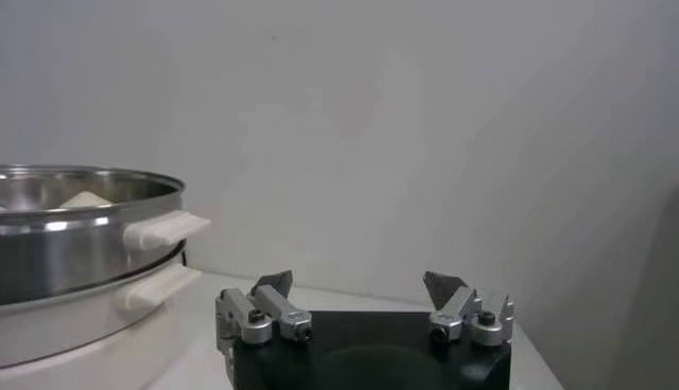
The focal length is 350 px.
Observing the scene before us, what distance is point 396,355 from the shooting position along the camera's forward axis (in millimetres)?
137

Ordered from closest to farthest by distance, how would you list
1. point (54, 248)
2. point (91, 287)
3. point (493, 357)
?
point (493, 357) → point (54, 248) → point (91, 287)

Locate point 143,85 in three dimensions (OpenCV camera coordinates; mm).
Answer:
(-387, -221, 677)

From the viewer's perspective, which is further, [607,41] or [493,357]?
[607,41]

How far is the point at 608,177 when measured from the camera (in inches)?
22.97

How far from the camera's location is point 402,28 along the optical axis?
1.940ft

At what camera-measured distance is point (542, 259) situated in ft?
2.041

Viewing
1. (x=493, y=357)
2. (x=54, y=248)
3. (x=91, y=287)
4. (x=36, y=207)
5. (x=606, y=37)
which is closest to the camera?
(x=493, y=357)

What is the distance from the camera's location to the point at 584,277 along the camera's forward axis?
2.027 feet

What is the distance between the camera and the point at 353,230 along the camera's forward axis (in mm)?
661

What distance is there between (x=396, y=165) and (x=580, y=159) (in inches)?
12.08

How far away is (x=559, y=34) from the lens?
1.838 feet

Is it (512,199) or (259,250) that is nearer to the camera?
(512,199)

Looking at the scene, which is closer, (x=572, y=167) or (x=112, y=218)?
(x=112, y=218)

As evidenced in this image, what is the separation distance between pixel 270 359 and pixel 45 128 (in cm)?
85.9

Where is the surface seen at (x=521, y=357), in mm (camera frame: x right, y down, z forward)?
(267, 238, 523)

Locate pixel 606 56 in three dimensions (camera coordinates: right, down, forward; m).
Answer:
(0.420, -0.227, 0.556)

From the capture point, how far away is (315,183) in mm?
657

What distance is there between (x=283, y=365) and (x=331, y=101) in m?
0.555

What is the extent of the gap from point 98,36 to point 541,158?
85.1 centimetres

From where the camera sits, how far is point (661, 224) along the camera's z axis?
585 mm

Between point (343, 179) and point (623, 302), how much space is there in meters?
0.541

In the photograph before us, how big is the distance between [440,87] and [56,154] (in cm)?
78.2
